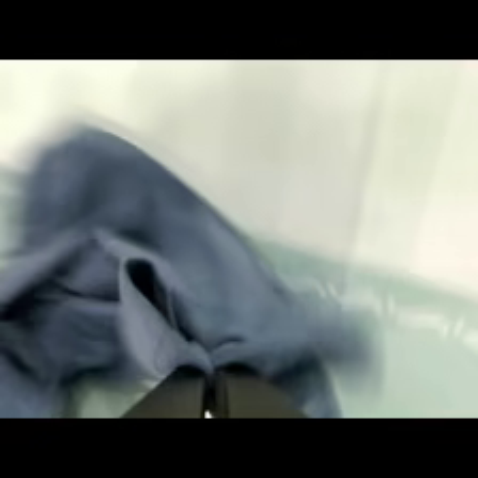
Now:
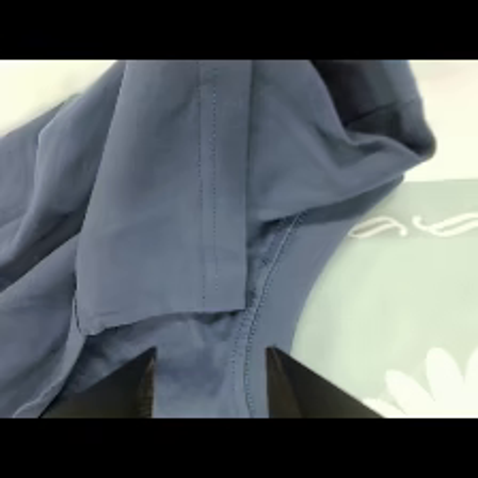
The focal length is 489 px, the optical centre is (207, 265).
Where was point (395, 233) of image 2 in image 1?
out of view
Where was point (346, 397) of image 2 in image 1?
on the gripper
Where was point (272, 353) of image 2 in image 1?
on the gripper
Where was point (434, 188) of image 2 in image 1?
out of view
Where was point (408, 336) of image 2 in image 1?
out of view
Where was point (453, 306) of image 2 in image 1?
out of view
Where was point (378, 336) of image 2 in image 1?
out of view
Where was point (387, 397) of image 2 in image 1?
out of view
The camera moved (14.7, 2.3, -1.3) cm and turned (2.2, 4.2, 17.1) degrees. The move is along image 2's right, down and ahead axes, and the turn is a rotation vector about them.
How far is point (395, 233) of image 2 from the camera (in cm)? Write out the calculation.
In image 1: out of view, so can't triangulate
Depth ≈ 22.5 cm
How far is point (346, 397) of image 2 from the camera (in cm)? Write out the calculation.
In image 1: it moves with the camera, so can't triangulate
Depth ≈ 14.5 cm
